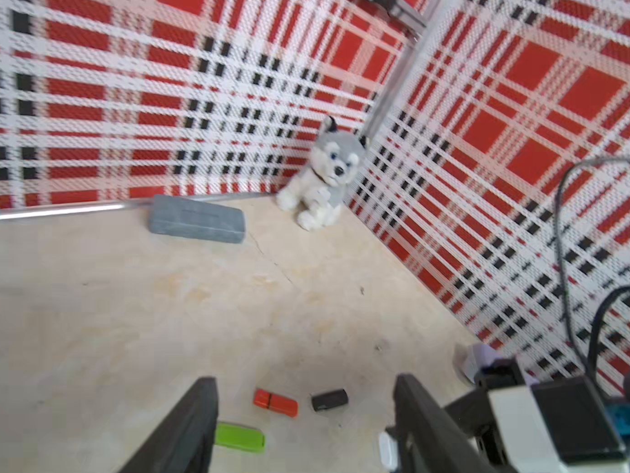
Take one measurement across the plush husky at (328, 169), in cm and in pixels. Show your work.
Real size ≈ 21.9 cm
Edge pixels: (297, 222), (351, 133)
Apparent size = sqrt((351 - 297)^2 + (222 - 133)^2) = 104 px
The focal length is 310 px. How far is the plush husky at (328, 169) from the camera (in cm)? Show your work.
Depth = focal length * real size / apparent size = 310 * 21.9 / 104 = 65.3 cm
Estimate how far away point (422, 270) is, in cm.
83.9
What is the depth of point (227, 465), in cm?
32.7
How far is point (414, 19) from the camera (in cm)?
68.8
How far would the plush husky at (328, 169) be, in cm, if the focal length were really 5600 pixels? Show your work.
Depth = focal length * real size / apparent size = 5600 * 21.9 / 104 = 1179.2 cm
